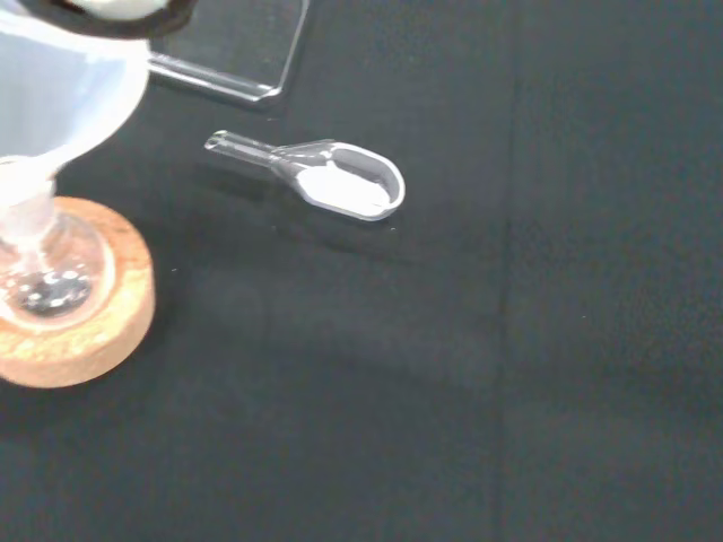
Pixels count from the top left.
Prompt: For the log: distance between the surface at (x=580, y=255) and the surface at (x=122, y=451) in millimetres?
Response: 261 millimeters

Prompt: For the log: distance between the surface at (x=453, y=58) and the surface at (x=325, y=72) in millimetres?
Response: 89 millimeters

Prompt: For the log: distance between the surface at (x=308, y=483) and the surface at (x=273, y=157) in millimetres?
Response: 174 millimeters

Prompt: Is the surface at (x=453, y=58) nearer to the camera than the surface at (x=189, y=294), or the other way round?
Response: the surface at (x=189, y=294)

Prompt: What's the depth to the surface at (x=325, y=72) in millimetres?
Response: 417 millimeters

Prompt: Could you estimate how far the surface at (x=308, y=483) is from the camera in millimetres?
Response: 301 millimeters

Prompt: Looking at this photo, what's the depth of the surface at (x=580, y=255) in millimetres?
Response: 396 millimeters

